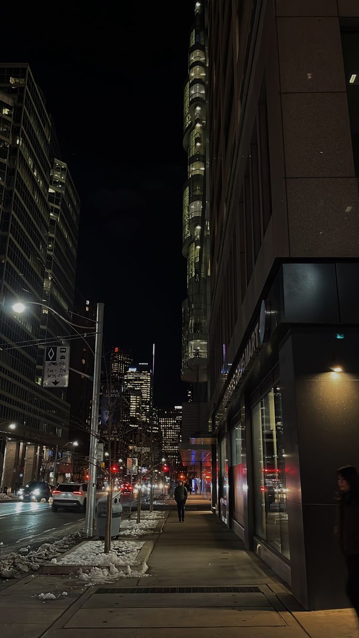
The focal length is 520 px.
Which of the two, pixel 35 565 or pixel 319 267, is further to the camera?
pixel 35 565

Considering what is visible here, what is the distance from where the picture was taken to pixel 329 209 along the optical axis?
27.8ft

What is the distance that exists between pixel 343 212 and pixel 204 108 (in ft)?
204

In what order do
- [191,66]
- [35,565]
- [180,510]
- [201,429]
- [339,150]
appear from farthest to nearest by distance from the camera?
1. [191,66]
2. [201,429]
3. [180,510]
4. [35,565]
5. [339,150]

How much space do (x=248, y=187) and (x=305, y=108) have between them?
480cm

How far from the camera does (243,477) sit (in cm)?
1529

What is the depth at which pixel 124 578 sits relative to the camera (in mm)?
9797

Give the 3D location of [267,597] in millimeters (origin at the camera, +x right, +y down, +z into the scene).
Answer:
(1408, 4442, 8227)

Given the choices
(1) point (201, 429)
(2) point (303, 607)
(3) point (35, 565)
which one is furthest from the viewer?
(1) point (201, 429)

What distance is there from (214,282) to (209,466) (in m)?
37.3

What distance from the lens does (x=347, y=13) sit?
31.0 feet

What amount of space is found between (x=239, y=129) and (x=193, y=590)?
39.3 feet

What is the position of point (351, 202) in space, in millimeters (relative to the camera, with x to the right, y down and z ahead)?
(2840, -1924, 8500)

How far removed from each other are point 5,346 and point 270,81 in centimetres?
7429

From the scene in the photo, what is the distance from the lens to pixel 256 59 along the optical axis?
456 inches

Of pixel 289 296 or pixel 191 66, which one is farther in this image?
pixel 191 66

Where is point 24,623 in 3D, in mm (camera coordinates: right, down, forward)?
(-2062, 4050, 6848)

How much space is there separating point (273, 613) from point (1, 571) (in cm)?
614

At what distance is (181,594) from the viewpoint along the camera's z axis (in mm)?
8484

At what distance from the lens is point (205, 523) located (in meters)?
23.2

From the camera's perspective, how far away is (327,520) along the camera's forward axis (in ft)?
24.0

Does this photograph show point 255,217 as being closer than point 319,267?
No

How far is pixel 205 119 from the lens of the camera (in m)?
64.0
